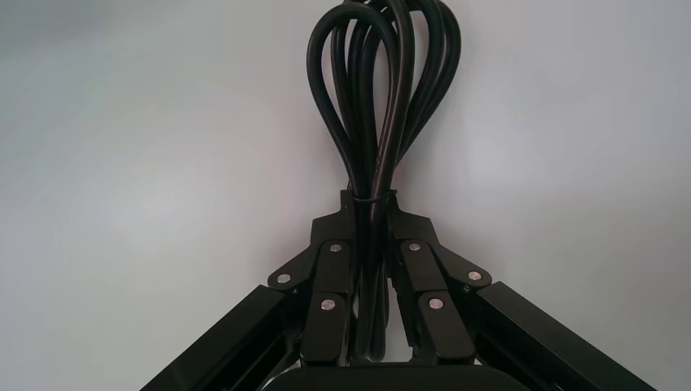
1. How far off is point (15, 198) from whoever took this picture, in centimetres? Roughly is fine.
About 20 centimetres.
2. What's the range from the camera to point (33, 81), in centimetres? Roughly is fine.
It's 19 centimetres away.
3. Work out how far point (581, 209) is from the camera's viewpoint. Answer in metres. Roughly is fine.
About 0.18 metres.
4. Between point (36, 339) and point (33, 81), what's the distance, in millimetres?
About 150 millimetres.
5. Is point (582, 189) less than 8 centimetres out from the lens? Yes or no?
no
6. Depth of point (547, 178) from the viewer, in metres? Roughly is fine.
Somewhere near 0.18 metres.
